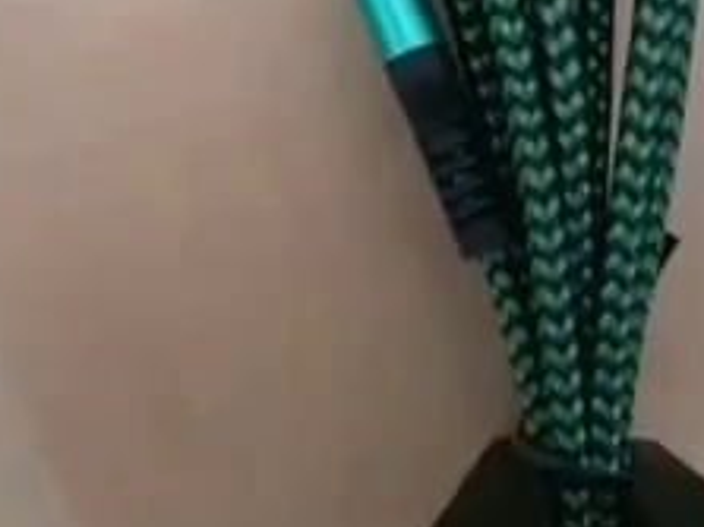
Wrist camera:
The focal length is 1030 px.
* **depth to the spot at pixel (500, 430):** 110 mm
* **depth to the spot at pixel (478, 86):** 96 mm
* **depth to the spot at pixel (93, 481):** 105 mm
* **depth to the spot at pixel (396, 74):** 95 mm
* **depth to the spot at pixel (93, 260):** 103 mm
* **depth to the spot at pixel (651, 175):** 92 mm
